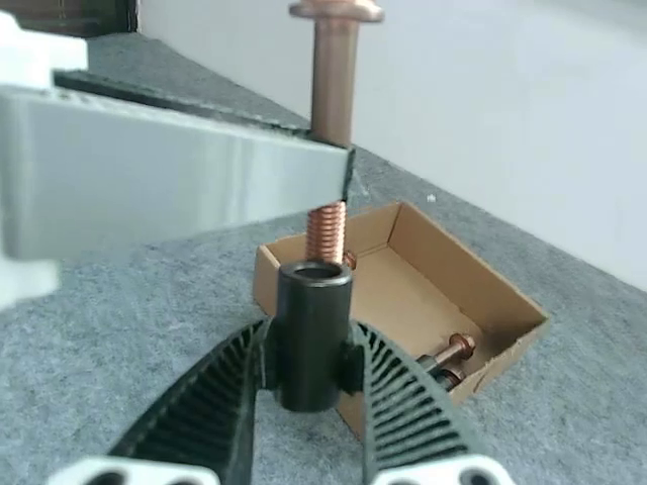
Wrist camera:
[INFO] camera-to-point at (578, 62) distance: 15.4 in
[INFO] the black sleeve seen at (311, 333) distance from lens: 4.3 in
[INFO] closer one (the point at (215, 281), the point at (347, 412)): The point at (347, 412)
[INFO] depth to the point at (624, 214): 16.6 in
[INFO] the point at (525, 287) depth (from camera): 16.5 in
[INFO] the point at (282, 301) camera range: 4.4 in
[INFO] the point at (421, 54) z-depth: 18.7 in
